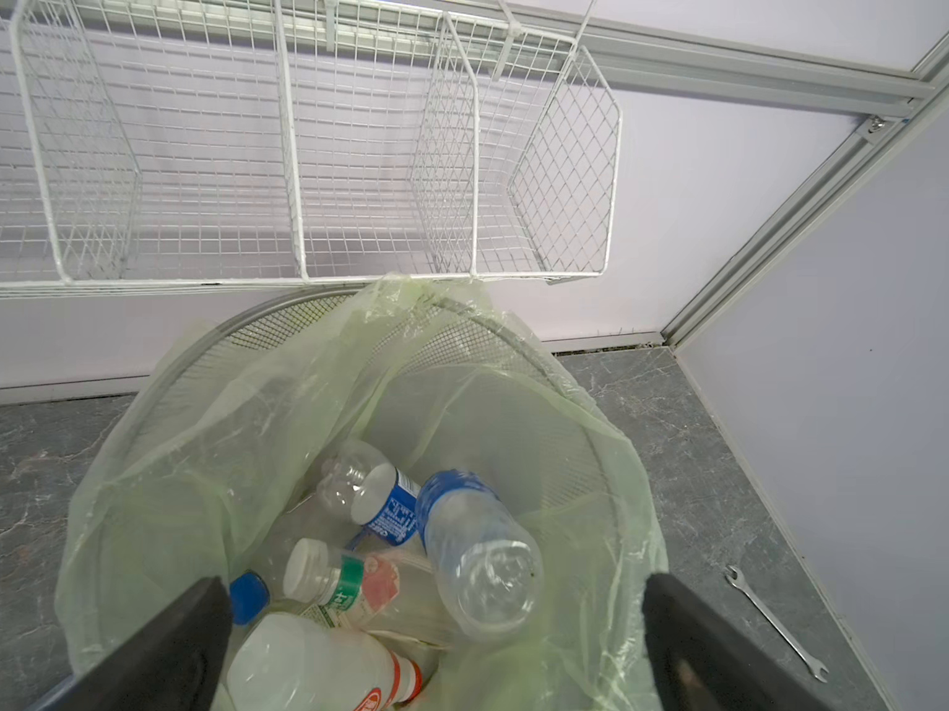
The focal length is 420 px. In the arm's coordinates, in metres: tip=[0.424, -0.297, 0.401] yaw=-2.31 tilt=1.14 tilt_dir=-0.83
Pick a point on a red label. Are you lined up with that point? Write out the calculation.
Red label: pixel (364, 706)
Where the gripper would land if it went straight down: (350, 680)
Gap right in the image ~ 0.013 m
Gap up in the image ~ -0.013 m
Image right, in the arm's axes = (cos(yaw), sin(yaw)) = (cos(-2.31), sin(-2.31)) = (-0.674, -0.739)
Image up, in the arm's axes = (-sin(yaw), cos(yaw)) = (0.739, -0.674)
Move = gap right * image right + gap up * image up = 0.013 * (-0.674, -0.739) + (-0.013) * (0.739, -0.674) = (-0.018, -0.001) m
Goal = tip + move = (0.424, -0.297) + (-0.018, -0.001) = (0.406, -0.298) m
Distance to move = sqrt((-0.018)**2 + (-0.001)**2) = 0.018 m
Lined up (within 0.02 m)? 0.018 < 0.02, so yes
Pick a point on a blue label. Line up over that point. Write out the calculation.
Blue label: pixel (444, 484)
Where the gripper would land if it went straight down: (350, 680)
Gap right in the image ~ 0.059 m
Gap up in the image ~ 0.116 m
Image right, in the arm's axes = (cos(yaw), sin(yaw)) = (cos(-2.31), sin(-2.31)) = (-0.674, -0.739)
Image up, in the arm's axes = (-sin(yaw), cos(yaw)) = (0.739, -0.674)
Move = gap right * image right + gap up * image up = 0.059 * (-0.674, -0.739) + 0.116 * (0.739, -0.674) = (0.046, -0.122) m
Goal = tip + move = (0.424, -0.297) + (0.046, -0.122) = (0.470, -0.419) m
Distance to move = sqrt(0.046**2 + (-0.122)**2) = 0.130 m
Already lined up (within 0.02 m)? 0.130 >= 0.02, so no
